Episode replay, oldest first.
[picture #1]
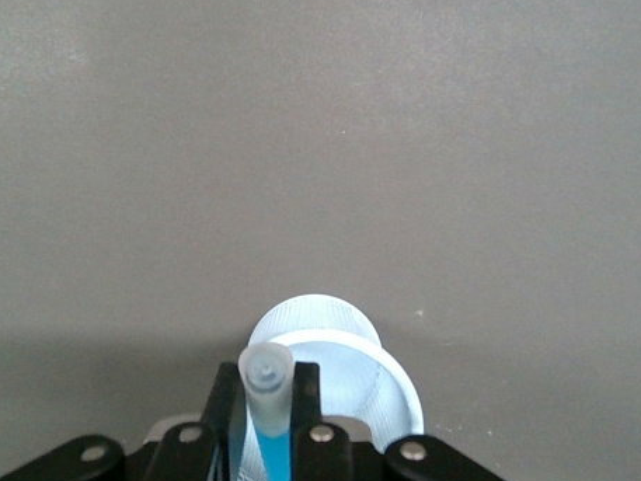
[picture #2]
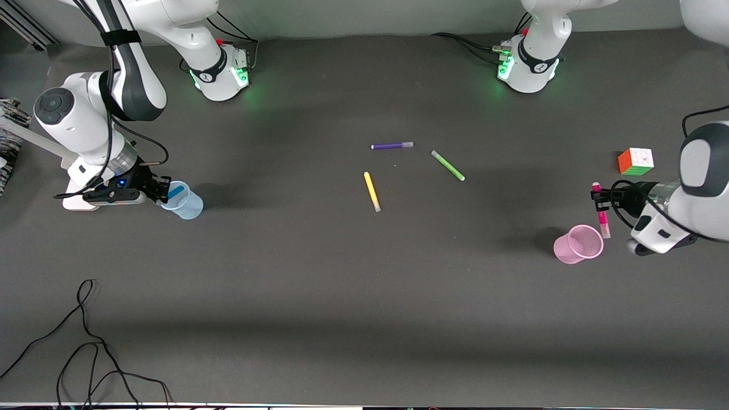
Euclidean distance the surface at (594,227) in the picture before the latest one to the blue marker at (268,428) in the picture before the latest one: 26.1 centimetres
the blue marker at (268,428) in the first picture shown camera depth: 15.6 centimetres
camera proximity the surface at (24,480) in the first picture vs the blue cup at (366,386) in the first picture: the surface at (24,480) in the first picture
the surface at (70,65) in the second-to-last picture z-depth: 30.3 centimetres
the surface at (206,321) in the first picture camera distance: 32.2 centimetres
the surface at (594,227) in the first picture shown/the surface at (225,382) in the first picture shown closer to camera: the surface at (225,382) in the first picture shown
